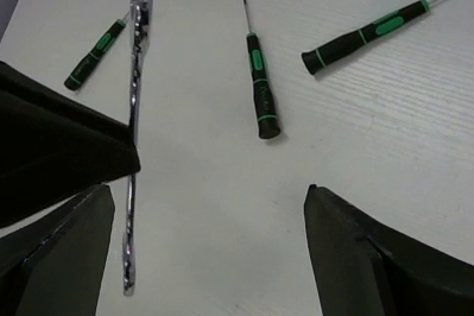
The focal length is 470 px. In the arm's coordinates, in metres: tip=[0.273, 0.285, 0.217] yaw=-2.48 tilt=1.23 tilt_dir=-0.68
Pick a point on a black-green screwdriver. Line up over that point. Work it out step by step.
Black-green screwdriver: pixel (84, 68)
Spot straight below the gripper: (379, 241)
Error right in the picture ≈ -0.291 m
Error up in the picture ≈ 0.200 m
Picture right, in the arm's axes = (cos(yaw), sin(yaw)) = (cos(-2.48), sin(-2.48)) = (-0.789, -0.614)
Picture up, in the arm's axes = (-sin(yaw), cos(yaw)) = (0.614, -0.789)
Move = error right × picture right + error up × picture up = -0.291 × (-0.789, -0.614) + 0.200 × (0.614, -0.789) = (0.352, 0.021) m
Target = tip + move = (0.273, 0.285) + (0.352, 0.021) = (0.625, 0.306) m
Distance to move = √(0.352² + 0.021²) = 0.353 m
Lined up to begin with (within 0.02 m)? 0.353 ≥ 0.02, so no
